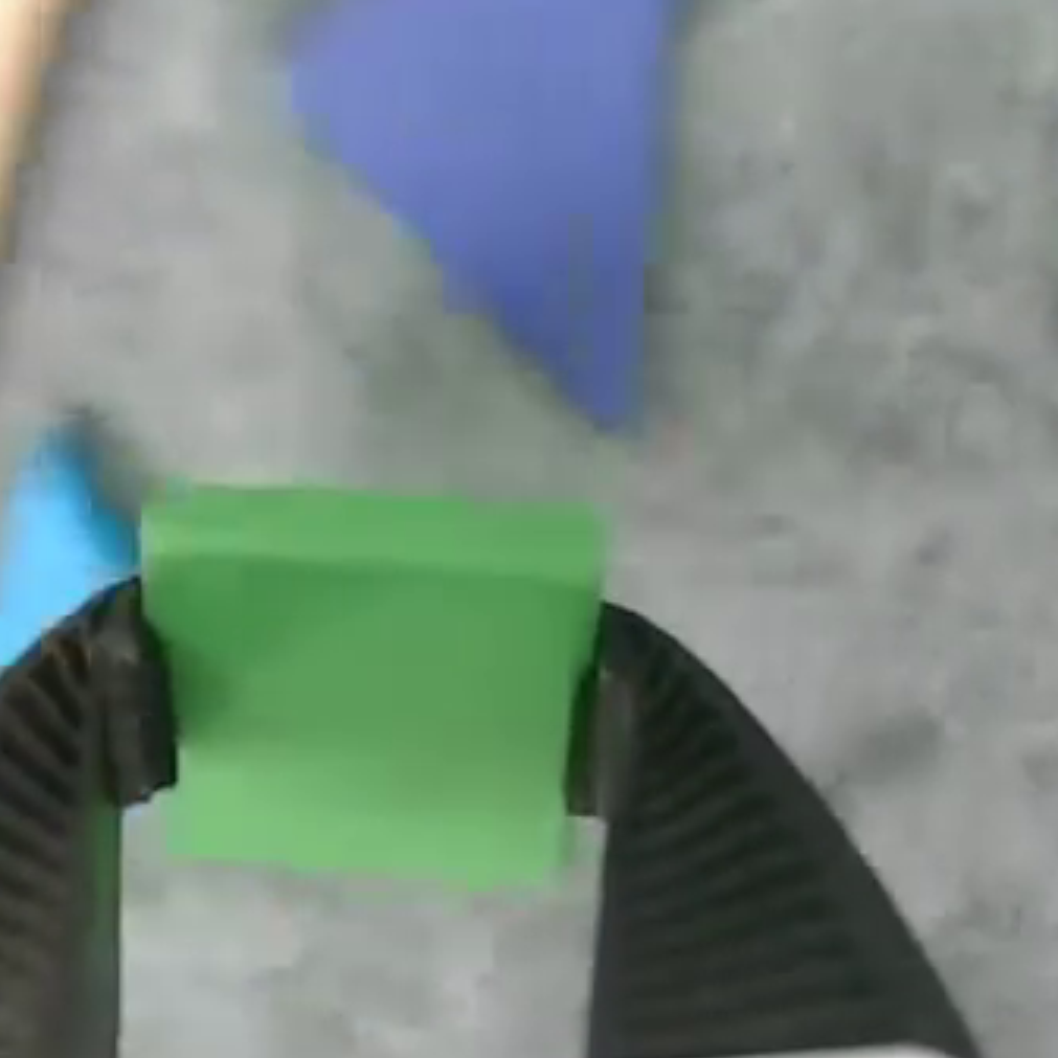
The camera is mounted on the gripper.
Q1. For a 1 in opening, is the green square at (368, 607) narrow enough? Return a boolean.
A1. False

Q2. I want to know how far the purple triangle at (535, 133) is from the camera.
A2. Approx. 5.0 in.

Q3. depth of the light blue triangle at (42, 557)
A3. Approx. 5.6 in.

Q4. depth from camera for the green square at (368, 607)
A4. Approx. 4.6 in.

